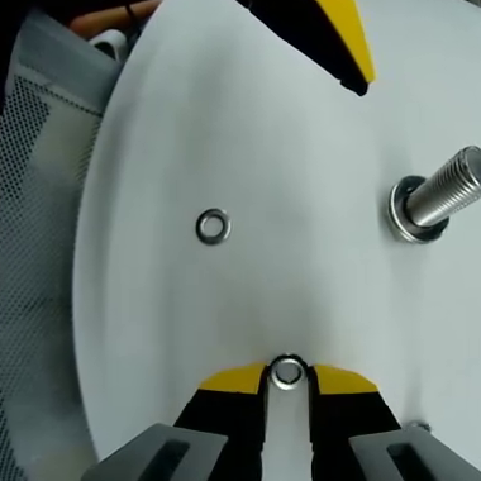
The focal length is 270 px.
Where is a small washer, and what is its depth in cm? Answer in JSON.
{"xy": [214, 213], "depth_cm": 14.0}
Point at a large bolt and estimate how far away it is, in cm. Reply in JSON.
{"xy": [423, 203], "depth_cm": 10.6}
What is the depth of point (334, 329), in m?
0.128
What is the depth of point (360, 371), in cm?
12.4
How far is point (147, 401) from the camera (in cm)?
12.2
